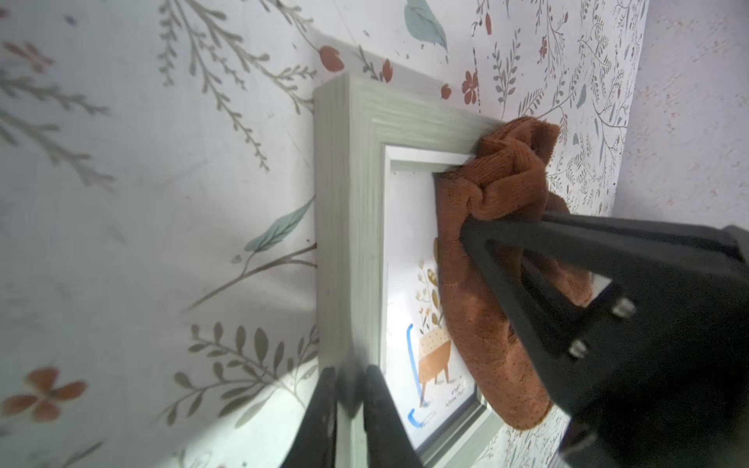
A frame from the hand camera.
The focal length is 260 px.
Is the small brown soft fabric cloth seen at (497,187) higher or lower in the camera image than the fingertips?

higher

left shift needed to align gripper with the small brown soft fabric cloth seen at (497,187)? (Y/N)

N

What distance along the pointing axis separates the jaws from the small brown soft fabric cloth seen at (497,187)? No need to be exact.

5 cm

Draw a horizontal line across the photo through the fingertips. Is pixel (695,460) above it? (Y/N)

N

